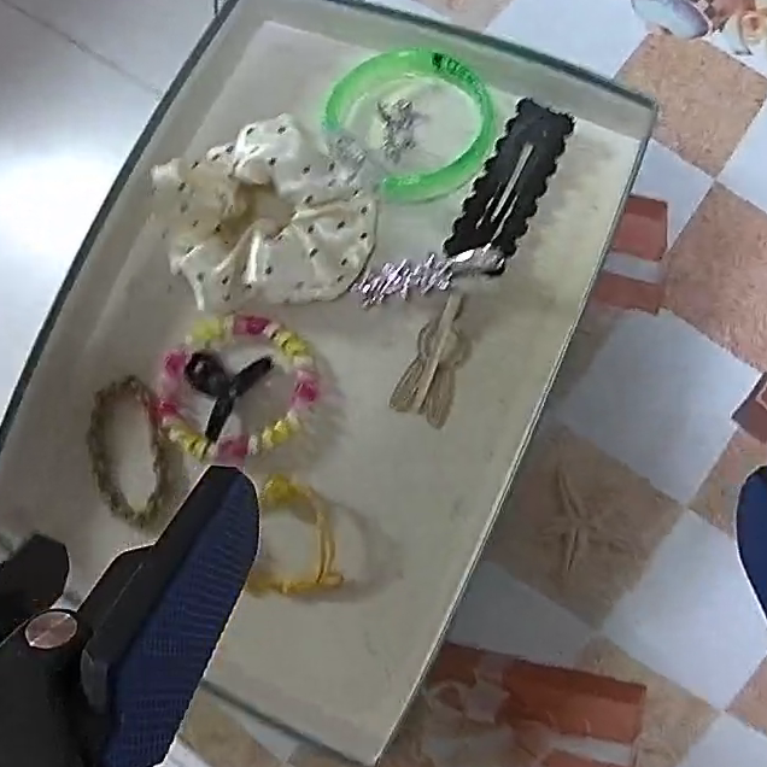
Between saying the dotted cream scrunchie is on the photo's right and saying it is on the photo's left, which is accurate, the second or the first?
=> the second
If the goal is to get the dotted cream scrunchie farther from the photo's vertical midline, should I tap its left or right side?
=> right
